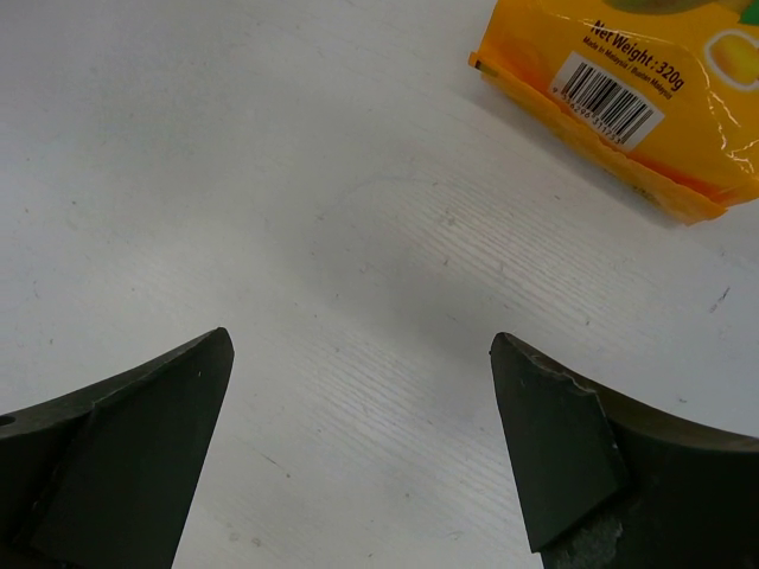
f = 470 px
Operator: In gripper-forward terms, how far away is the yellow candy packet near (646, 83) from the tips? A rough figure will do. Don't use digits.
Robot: Four inches.
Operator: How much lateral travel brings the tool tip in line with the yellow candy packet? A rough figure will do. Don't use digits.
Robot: Right four inches.
